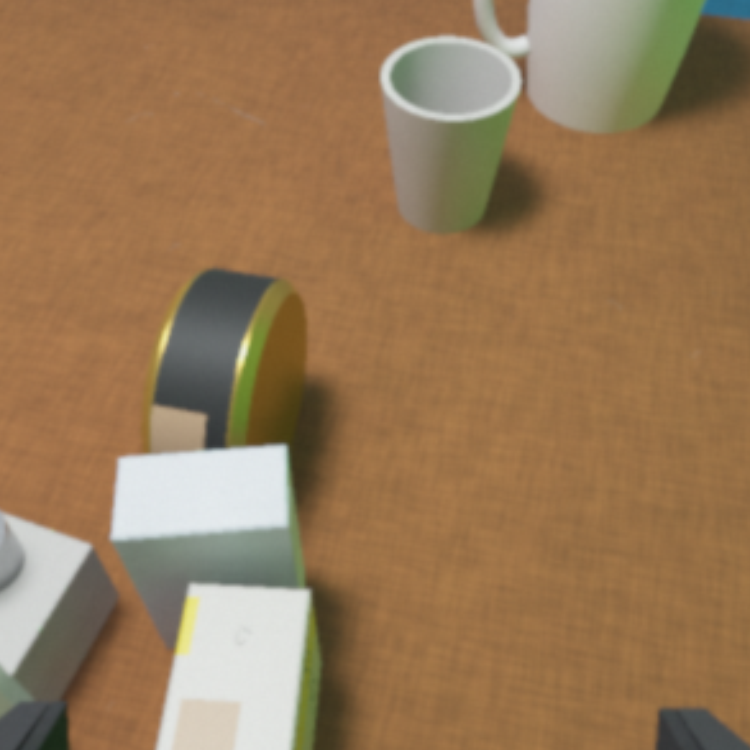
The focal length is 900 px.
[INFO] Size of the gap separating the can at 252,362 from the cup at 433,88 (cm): 9.7
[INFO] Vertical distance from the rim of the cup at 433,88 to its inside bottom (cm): 6.7
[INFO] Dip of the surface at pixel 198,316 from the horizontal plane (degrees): 3
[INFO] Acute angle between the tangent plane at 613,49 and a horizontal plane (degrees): 85
